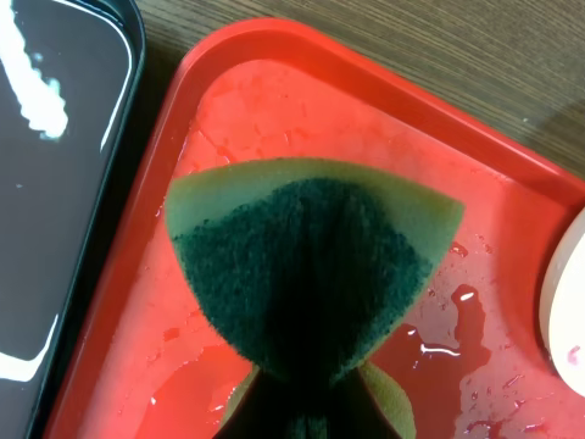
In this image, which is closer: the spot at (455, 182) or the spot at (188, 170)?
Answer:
spot at (188, 170)
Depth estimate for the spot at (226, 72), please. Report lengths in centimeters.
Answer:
18.2
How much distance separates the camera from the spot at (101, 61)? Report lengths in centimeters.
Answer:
17.0
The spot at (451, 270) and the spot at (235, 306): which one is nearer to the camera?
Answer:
spot at (235, 306)
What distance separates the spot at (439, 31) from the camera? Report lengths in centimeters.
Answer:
20.4
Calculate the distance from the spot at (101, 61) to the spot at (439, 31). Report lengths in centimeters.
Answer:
16.4
